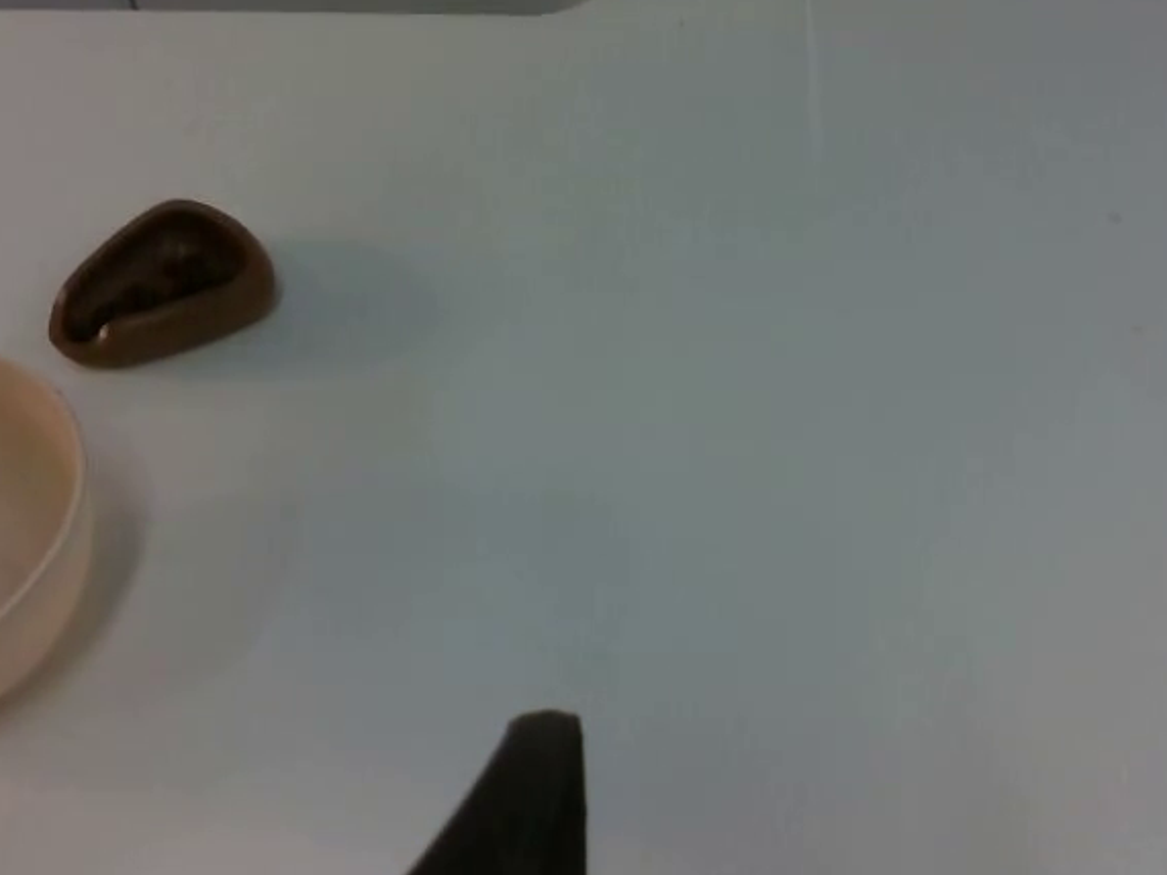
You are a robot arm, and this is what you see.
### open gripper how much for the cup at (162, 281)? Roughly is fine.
about 6 centimeters

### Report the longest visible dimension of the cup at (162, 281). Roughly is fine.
about 9 centimeters

